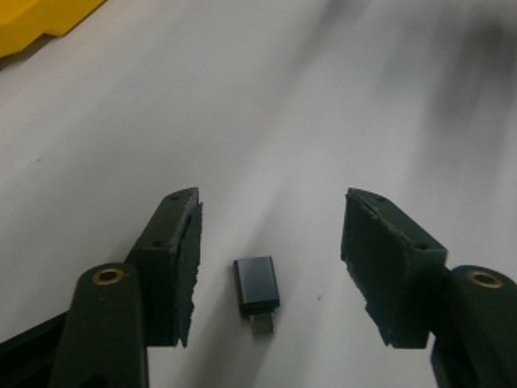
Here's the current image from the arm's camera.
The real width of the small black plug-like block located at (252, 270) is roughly 0.6 inches.
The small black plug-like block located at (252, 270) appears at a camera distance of 5.1 inches.
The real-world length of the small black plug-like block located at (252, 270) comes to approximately 1.1 inches.
